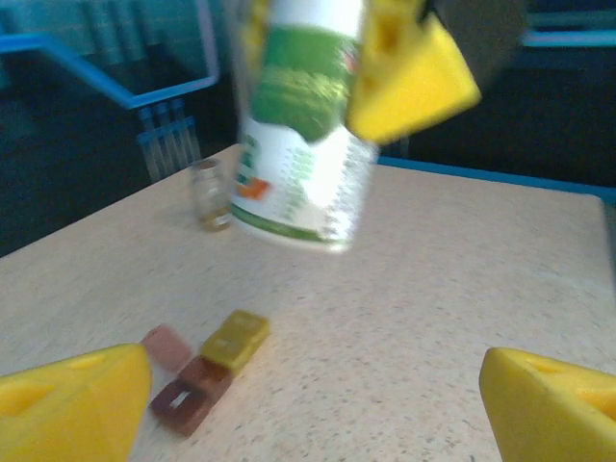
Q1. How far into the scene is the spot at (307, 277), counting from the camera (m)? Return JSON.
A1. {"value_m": 0.434}

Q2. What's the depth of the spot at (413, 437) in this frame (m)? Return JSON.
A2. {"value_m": 0.268}

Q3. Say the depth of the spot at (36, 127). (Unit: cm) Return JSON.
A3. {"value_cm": 51.6}

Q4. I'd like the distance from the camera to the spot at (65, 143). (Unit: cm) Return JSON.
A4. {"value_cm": 55.3}

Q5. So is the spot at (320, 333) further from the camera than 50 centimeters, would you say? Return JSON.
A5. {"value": false}

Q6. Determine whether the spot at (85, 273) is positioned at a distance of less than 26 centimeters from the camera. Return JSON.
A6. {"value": false}

